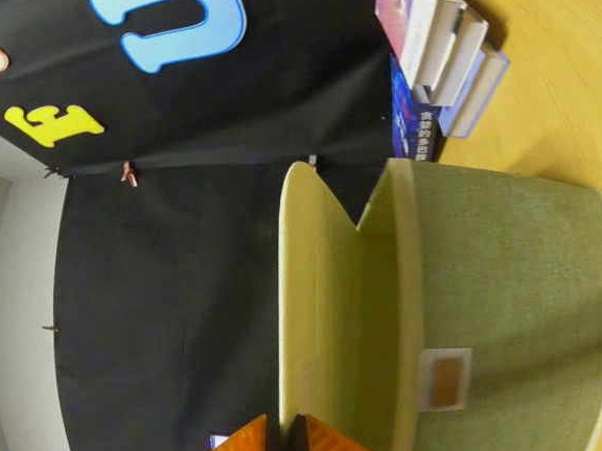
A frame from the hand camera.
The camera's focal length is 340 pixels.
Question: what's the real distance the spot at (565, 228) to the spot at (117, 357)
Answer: 134.9 centimeters.

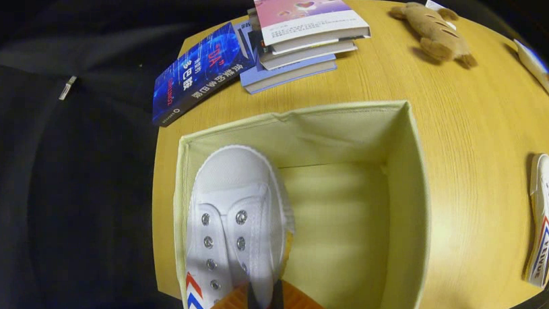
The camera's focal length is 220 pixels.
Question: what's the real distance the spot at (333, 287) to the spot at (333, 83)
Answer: 36.6 centimeters.

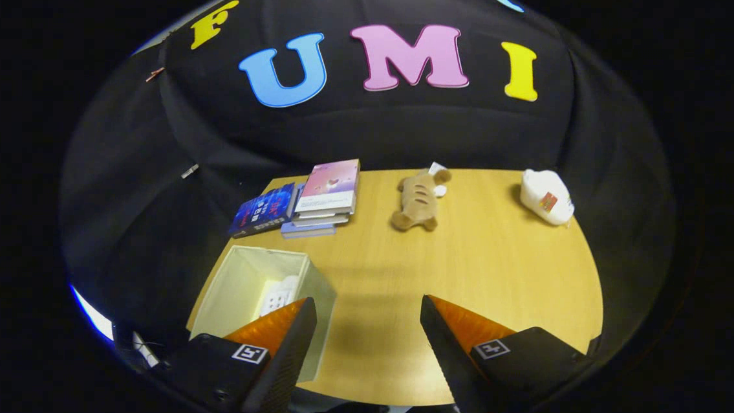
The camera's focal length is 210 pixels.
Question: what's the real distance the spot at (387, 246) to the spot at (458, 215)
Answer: 16.7 centimeters.

